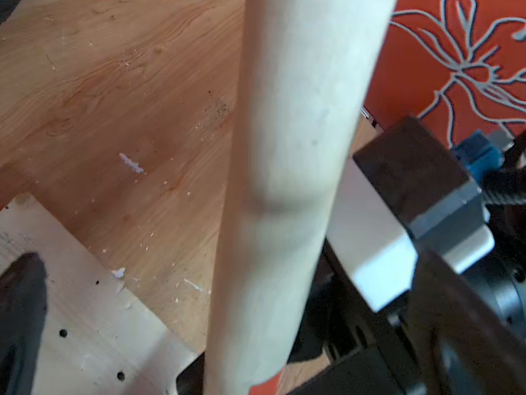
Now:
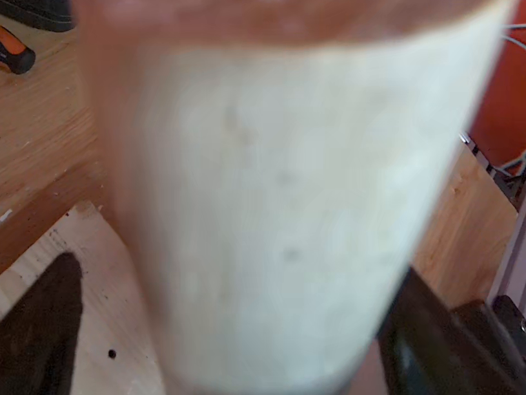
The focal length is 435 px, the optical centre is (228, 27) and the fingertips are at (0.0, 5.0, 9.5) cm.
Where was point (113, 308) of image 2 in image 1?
[61, 291]
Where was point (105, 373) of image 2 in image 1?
[58, 352]
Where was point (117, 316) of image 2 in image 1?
[65, 297]
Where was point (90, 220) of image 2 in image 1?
[30, 210]
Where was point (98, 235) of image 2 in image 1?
[40, 224]
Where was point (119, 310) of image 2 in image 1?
[67, 292]
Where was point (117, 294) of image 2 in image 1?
[63, 277]
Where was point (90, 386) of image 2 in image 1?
[44, 366]
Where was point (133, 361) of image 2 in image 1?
[84, 337]
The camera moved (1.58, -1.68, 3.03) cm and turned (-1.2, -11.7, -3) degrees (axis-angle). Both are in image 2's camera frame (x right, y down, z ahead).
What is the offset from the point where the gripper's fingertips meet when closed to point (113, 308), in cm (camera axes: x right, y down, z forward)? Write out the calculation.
Same point in image 1: (61, 291)
Lens distortion: small
Without the rotation = (61, 291) rotated by (1.2, 11.7, 3) degrees = (146, 258)
Parallax in y = 258 - 308 = -50 px
Pixels from centre = 258 - 27 = 231 px
Depth = (focal length * move down - pixels from centre * move ahead) / parallax = (435 * (-1.68) - 231 * 3.03) / (-50) = (-730.8 - 699.93) / (-50) = -1430.73 / (-50) = 28.6 cm
Right of the camera: about -7.6 cm
Down from the camera: about 17.4 cm
Offset = (right, down, depth) - fingertips = (-7.6, 17.4, 28.6) - (0.0, 5.0, 9.5) = (-7.6, 12.4, 19.1) cm
Between the fingers? no
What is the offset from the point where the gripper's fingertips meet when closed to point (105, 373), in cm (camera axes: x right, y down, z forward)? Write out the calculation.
Same point in image 1: (58, 352)
Lens distortion: small
Without the rotation = (58, 352) rotated by (1.2, 11.7, 3) degrees = (141, 313)
Parallax in y = 313 - 373 = -60 px
Pixels from centre = 313 - 27 = 286 px
Depth = (focal length * move down - pixels from centre * move ahead) / parallax = (435 * (-1.68) - 286 * 3.03) / (-60) = (-730.8 - 866.58) / (-60) = -1597.38 / (-60) = 26.6 cm
Right of the camera: about -7.6 cm
Down from the camera: about 19.8 cm
Offset = (right, down, depth) - fingertips = (-7.6, 19.8, 26.6) - (0.0, 5.0, 9.5) = (-7.6, 14.8, 17.1) cm
Between the fingers? no
